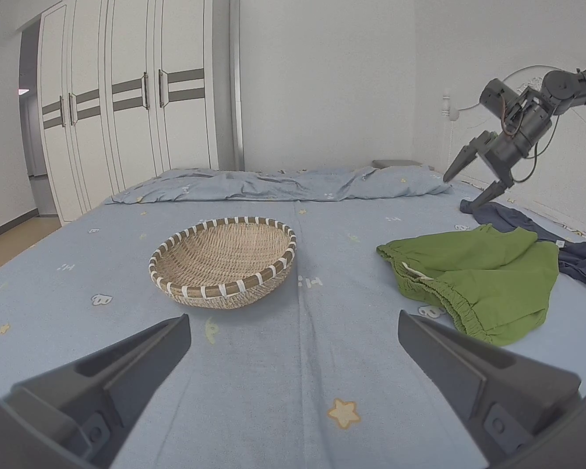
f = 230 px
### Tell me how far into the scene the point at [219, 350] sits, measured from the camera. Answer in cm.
30 centimeters or so.

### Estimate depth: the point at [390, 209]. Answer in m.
Roughly 0.80 meters.

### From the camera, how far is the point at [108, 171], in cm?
131 centimeters or so.

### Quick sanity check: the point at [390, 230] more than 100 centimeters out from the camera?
no

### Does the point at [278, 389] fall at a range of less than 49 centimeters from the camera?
yes

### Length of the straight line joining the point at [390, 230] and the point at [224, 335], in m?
I'd say 0.52 meters.

